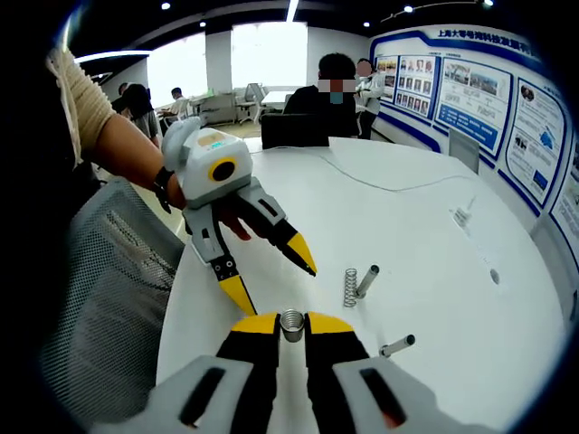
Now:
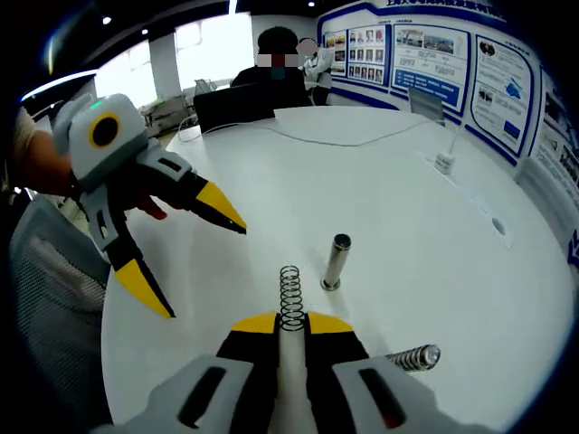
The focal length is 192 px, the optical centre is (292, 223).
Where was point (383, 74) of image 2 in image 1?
[428, 107]
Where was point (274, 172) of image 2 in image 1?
[329, 205]
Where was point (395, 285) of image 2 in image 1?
[400, 304]
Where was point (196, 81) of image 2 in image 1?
[250, 84]
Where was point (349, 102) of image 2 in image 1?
[393, 130]
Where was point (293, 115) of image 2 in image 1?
[345, 146]
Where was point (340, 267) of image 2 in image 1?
[368, 286]
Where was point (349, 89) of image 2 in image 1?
[395, 116]
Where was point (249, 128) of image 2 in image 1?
[306, 155]
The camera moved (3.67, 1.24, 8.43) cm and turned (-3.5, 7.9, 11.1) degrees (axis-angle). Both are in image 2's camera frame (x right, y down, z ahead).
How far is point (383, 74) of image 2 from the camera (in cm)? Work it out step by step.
In image 1: (428, 107)
Lens distortion: too large to triangulate
Estimated depth ≈ 189.0 cm
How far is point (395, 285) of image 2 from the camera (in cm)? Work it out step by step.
In image 1: (400, 304)
Lens distortion: too large to triangulate
Estimated depth ≈ 14.7 cm
